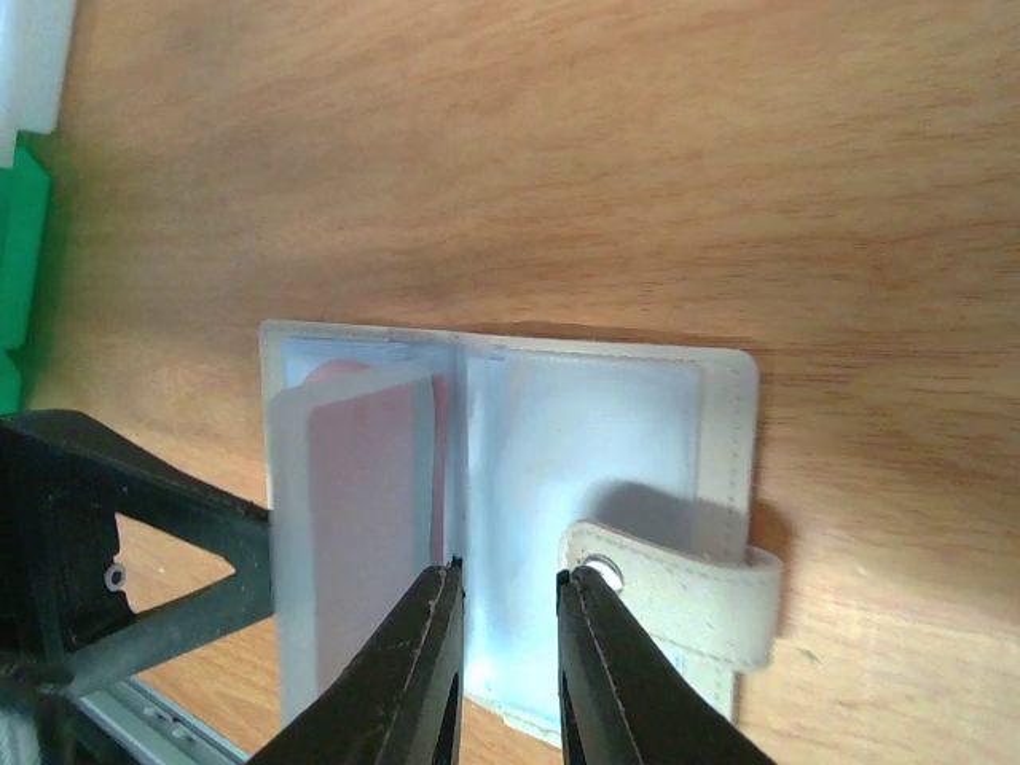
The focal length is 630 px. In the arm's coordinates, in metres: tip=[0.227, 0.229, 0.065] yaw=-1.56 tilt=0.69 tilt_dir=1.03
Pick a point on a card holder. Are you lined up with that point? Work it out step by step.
Card holder: pixel (614, 421)
Spot straight below the gripper: (644, 513)
Error right in the image: about -0.008 m
Error up in the image: about 0.020 m
Image right, in the arm's axes = (cos(yaw), sin(yaw)) = (cos(-1.56), sin(-1.56)) = (0.011, -1.000)
Image up, in the arm's axes = (-sin(yaw), cos(yaw)) = (1.000, 0.011)
Move = error right * image right + error up * image up = -0.008 * (0.011, -1.000) + 0.020 * (1.000, 0.011) = (0.020, 0.008) m
Goal = tip + move = (0.227, 0.229) + (0.020, 0.008) = (0.247, 0.237) m
Distance to move = sqrt(0.020^2 + 0.008^2) = 0.022 m
Lined up (within 0.02 m)? 0.022 >= 0.02, so no
